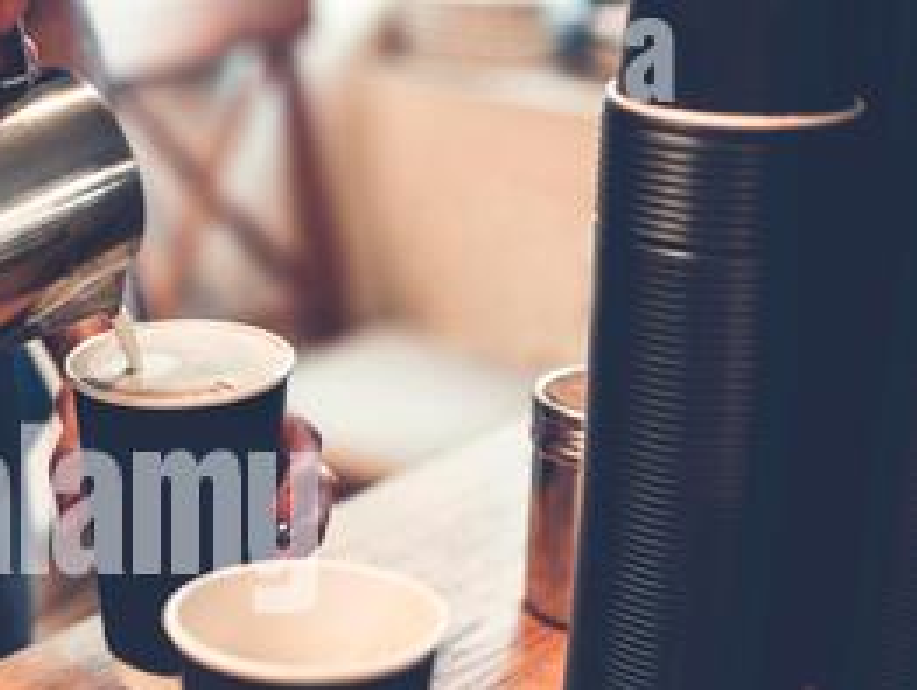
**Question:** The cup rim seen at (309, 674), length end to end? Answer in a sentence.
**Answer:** The true length of the cup rim seen at (309, 674), not its pixel size, is 80 mm.

